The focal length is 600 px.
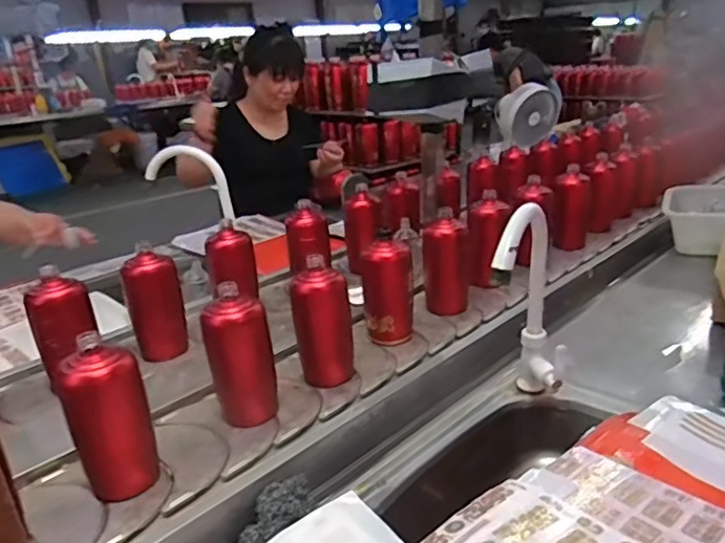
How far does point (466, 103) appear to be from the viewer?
1.09m

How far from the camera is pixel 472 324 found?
3.276 feet

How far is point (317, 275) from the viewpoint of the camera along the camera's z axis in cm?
83.9

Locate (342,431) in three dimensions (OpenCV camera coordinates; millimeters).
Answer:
(-25, 208, 772)

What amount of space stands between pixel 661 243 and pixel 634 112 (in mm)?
1378

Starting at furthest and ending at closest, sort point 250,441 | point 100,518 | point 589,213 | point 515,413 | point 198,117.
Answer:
point 198,117 → point 589,213 → point 515,413 → point 250,441 → point 100,518

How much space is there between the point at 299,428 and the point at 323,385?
0.10 metres

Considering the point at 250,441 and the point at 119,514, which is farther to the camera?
the point at 250,441

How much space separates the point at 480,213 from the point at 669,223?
0.54 metres

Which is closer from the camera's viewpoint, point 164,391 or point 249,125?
point 164,391

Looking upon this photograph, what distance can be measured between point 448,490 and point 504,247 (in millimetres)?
889

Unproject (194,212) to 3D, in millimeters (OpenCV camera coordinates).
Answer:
(-645, -228, 2347)

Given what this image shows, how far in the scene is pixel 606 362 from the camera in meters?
0.87

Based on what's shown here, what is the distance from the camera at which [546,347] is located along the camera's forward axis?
0.83m

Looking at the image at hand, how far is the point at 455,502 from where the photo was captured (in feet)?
4.43

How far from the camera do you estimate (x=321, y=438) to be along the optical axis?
752 millimetres

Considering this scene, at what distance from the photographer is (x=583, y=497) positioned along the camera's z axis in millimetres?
634

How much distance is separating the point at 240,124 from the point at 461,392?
130.1 cm

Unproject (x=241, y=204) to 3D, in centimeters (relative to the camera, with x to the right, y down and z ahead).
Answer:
(-40.7, -22.5, 205.5)

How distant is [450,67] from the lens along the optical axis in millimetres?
1059

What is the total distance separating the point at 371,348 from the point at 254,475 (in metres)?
0.32

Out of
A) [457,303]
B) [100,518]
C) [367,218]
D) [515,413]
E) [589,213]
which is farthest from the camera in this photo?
[589,213]

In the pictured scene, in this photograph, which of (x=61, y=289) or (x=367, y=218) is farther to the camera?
(x=367, y=218)
